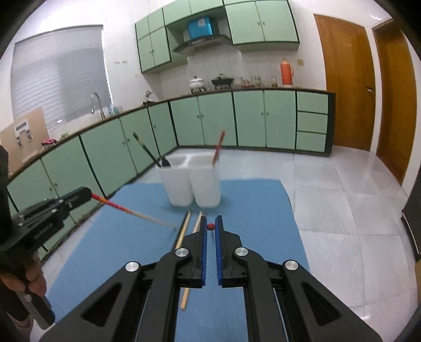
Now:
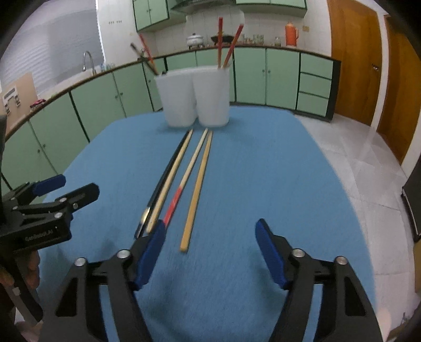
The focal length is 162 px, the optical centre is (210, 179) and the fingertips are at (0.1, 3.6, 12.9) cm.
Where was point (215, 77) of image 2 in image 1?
[207, 172]
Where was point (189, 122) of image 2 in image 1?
[188, 203]
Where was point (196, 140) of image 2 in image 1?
[193, 223]
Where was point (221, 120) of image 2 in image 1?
[214, 202]
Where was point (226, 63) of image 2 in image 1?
[214, 162]
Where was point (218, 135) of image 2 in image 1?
[210, 218]
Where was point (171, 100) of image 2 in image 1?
[172, 186]
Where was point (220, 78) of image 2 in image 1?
[211, 172]
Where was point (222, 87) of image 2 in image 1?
[213, 178]
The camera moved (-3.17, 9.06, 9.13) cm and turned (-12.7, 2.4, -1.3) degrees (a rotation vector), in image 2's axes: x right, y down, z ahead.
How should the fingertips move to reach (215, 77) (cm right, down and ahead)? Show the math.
Same point in image 1: (207, 172)
Lens distortion: too large to triangulate
Depth ≈ 24.8 cm
Right of the camera ≈ 0.9 cm
Down from the camera ≈ -18.2 cm
Offset = (right, down, depth) − fingertips = (0.9, -18.2, 24.8) − (0.1, 3.6, 12.9) = (0.8, -21.8, 11.9) cm
Would closing now pinch that exact spot? no
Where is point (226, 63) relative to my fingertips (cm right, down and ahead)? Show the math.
Same point in image 1: (214, 162)
Lens distortion: too large to triangulate
Depth ≈ 22.9 cm
Right of the camera ≈ 2.8 cm
Down from the camera ≈ -20.3 cm
Offset = (right, down, depth) − fingertips = (2.8, -20.3, 22.9) − (0.1, 3.6, 12.9) = (2.7, -23.9, 10.0) cm
Would closing now pinch that exact spot? no
